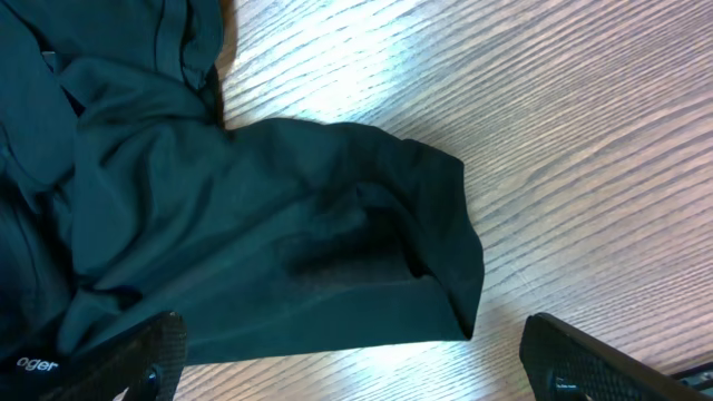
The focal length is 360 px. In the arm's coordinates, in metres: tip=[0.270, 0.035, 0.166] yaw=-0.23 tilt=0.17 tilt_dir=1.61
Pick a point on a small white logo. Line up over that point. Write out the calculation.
Small white logo: at (33, 363)
Where the gripper would land: (364, 199)
Gap right in the image ≈ -0.262 m
Gap up in the image ≈ -0.145 m
Image right, in the arm's axes = (cos(yaw), sin(yaw)) = (cos(-0.23), sin(-0.23)) = (0.974, -0.228)
Image up, in the arm's axes = (-sin(yaw), cos(yaw)) = (0.228, 0.974)
Move = gap right · image right + gap up · image up = -0.262 · (0.974, -0.228) + (-0.145) · (0.228, 0.974) = (-0.288, -0.081) m
Target = tip + move = (0.270, 0.035) + (-0.288, -0.081) = (-0.018, -0.046) m
Distance to move = √((-0.288)² + (-0.081)²) = 0.299 m
Lined up before the move (within 0.02 m)? 0.299 ≥ 0.02, so no
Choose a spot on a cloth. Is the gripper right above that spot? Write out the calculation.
Cloth: at (285, 232)
Where the gripper would land: (364, 199)
Gap right in the image ≈ -0.055 m
Gap up in the image ≈ -0.029 m
Image right, in the arm's axes = (cos(yaw), sin(yaw)) = (cos(-0.23), sin(-0.23)) = (0.974, -0.228)
Image up, in the arm's axes = (-sin(yaw), cos(yaw)) = (0.228, 0.974)
Move = gap right · image right + gap up · image up = -0.055 · (0.974, -0.228) + (-0.029) · (0.228, 0.974) = (-0.060, -0.016) m
Target = tip + move = (0.270, 0.035) + (-0.060, -0.016) = (0.210, 0.019) m
Distance to move = √((-0.060)² + (-0.016)²) = 0.062 m
Lined up (within 0.02 m)? 0.062 ≥ 0.02, so no
